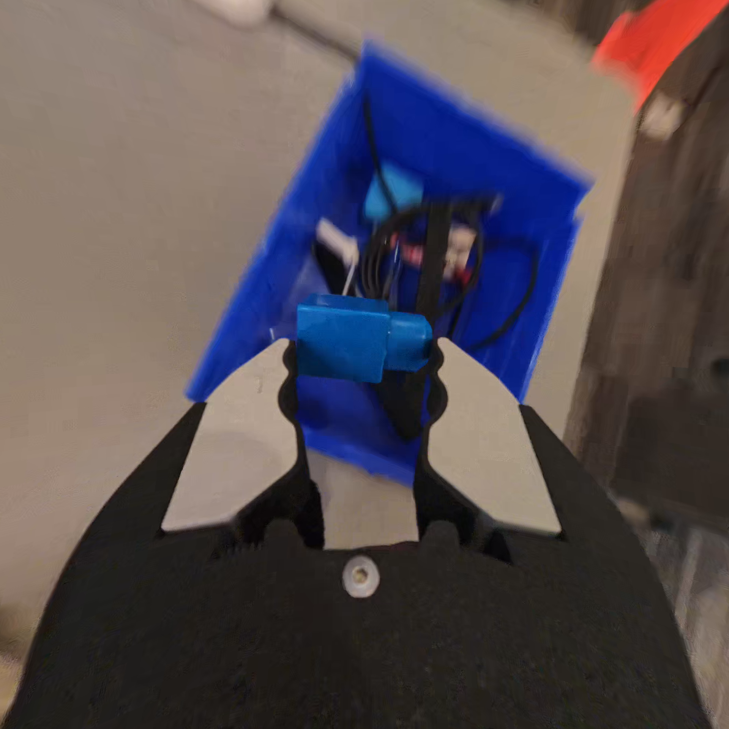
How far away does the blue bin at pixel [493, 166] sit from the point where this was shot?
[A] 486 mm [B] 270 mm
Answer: B
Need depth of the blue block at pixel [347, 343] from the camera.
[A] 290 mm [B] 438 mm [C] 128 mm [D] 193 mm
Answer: C
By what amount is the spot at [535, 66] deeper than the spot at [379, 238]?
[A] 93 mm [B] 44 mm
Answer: A
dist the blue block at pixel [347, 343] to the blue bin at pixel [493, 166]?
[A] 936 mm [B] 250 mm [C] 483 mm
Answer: B
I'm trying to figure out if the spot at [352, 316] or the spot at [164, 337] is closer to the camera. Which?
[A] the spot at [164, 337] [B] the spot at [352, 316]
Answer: B
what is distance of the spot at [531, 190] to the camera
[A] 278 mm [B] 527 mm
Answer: A
